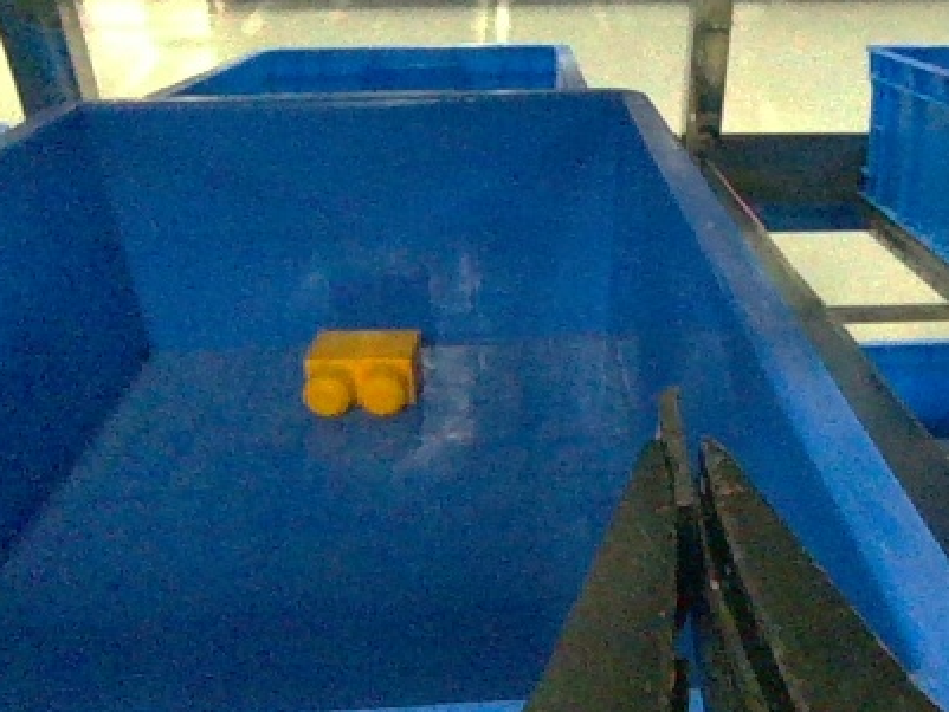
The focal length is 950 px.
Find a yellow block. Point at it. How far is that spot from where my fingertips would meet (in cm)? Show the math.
Where the fingertips would meet: pixel (676, 473), depth ≈ 10.0 cm
Yellow block: pixel (363, 372), depth ≈ 55.6 cm
Ahead = object depth − fingertip depth = 55.6 − 10.0 = 45.6 cm
Right of the fingertips ≈ -14.4 cm
Down from the fingertips ≈ 4.4 cm
Total distance = √(ahead² + right² + down²) = √(45.6² + (-14.4)² + 4.4²) = 48.0 cm
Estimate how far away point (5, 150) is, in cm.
48.1
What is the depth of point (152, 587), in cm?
43.3
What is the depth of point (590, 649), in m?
0.070
